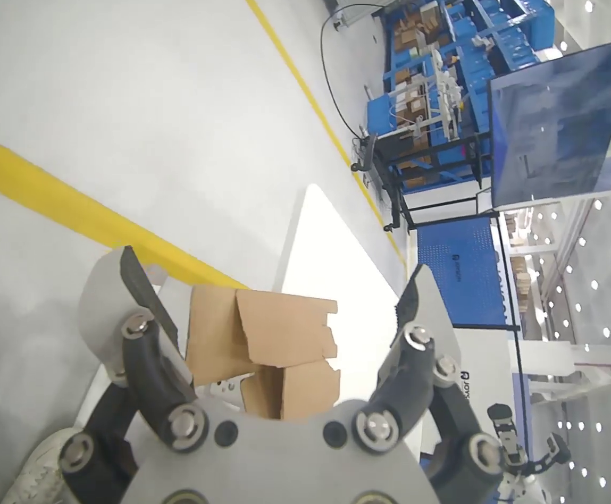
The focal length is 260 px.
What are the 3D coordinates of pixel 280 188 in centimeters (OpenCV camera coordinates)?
(-13.4, -34.0, 136.5)

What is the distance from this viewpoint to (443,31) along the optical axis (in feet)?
12.94

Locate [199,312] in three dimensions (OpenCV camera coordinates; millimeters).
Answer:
(-82, 47, 190)

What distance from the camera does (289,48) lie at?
159.8 cm

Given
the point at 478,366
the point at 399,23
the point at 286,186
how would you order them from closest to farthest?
the point at 286,186 → the point at 478,366 → the point at 399,23

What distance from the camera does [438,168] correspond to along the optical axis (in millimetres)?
2585

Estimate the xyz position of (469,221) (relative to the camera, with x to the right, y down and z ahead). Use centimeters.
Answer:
(230.3, -42.1, 369.2)

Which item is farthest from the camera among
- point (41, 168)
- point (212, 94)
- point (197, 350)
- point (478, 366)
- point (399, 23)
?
point (399, 23)

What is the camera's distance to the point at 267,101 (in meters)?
1.35

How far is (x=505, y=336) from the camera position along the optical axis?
2856 millimetres

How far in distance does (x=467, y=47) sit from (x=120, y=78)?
428.9 centimetres

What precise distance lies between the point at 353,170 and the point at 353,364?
2.09m

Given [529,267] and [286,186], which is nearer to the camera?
[286,186]

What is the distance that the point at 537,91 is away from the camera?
1667 millimetres

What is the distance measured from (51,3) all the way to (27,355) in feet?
3.02

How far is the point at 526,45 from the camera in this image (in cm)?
252.0

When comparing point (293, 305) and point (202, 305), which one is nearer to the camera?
point (202, 305)

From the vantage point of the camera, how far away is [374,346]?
546 mm

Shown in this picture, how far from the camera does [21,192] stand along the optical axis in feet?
1.63

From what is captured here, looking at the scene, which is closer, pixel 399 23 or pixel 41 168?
pixel 41 168

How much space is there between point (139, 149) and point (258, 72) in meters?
0.88

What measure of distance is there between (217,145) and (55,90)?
54.2 centimetres

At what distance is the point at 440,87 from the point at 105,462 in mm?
2927
